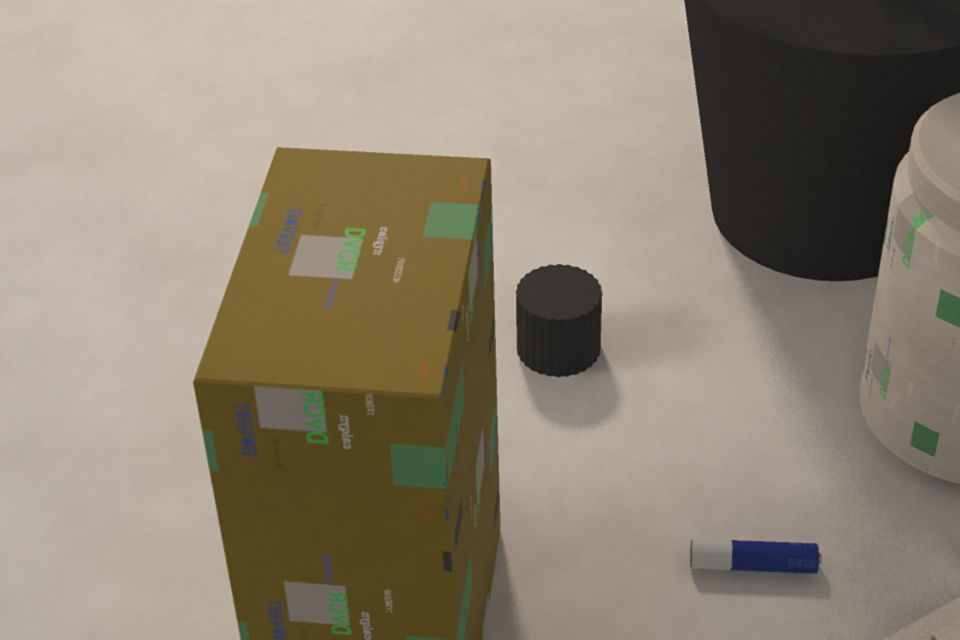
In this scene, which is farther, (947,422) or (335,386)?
(947,422)

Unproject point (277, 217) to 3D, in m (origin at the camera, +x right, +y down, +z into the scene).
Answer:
(-0.058, -0.029, 0.499)

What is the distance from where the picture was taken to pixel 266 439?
0.460 metres

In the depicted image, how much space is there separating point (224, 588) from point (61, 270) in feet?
0.649

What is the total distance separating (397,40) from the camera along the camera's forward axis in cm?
87.4

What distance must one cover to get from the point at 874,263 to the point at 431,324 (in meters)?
0.313

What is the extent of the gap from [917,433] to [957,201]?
10.1cm

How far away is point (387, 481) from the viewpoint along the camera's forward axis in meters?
0.465

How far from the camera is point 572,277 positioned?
2.250 ft

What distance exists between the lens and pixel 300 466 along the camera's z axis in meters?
0.465

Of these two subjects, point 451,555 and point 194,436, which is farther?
point 194,436

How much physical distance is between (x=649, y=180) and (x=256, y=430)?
36.2 centimetres

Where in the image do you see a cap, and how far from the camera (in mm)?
(558,320), 667 mm

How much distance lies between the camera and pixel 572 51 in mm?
862

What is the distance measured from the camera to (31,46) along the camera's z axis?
2.882 feet

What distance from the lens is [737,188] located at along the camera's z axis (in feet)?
2.341

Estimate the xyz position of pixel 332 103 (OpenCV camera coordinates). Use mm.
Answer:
(-71, -104, 834)

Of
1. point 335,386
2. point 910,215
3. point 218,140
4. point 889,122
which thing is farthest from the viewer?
point 218,140
